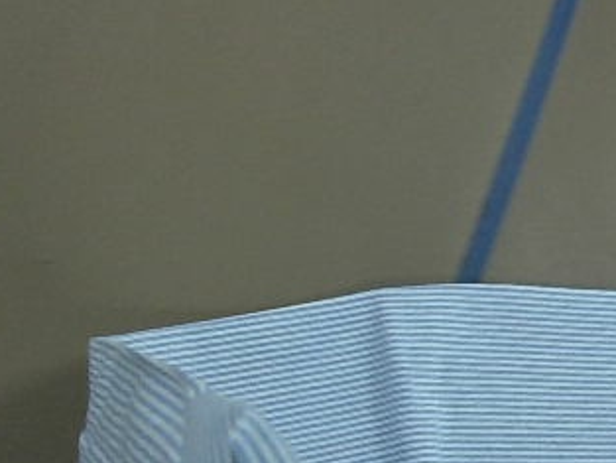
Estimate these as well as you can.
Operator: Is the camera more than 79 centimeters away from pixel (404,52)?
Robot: No.
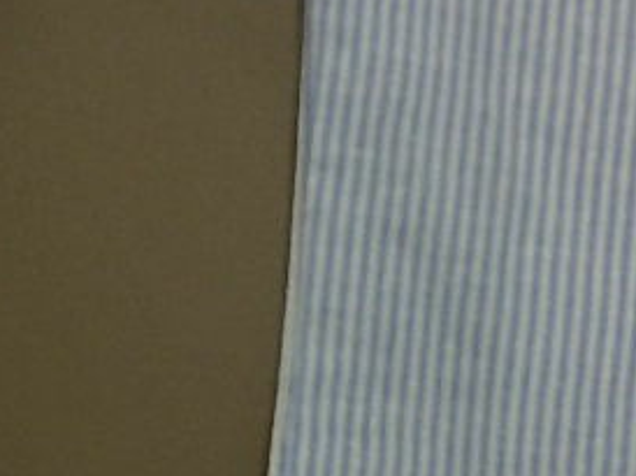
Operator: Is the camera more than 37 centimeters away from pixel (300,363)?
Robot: No.
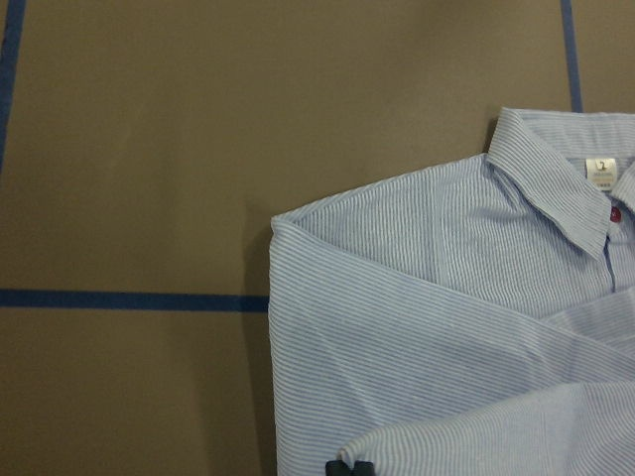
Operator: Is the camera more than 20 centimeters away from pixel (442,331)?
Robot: Yes.
